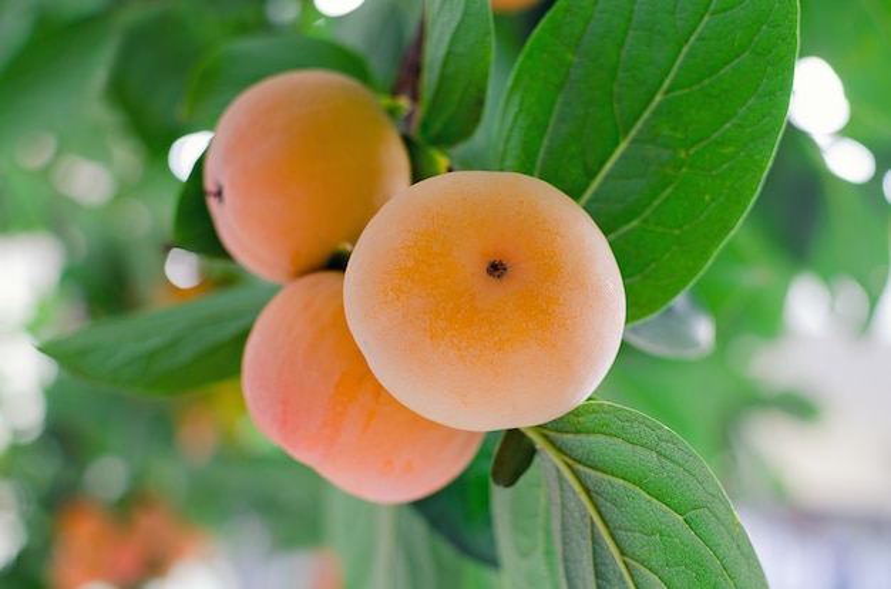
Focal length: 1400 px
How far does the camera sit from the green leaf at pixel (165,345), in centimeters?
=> 45.9
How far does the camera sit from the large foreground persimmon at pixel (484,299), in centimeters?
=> 31.8
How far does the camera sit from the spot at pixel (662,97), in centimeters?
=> 36.3
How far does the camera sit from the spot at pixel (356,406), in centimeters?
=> 35.6
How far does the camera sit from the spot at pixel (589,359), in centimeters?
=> 32.4
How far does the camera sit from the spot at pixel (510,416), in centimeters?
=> 32.5
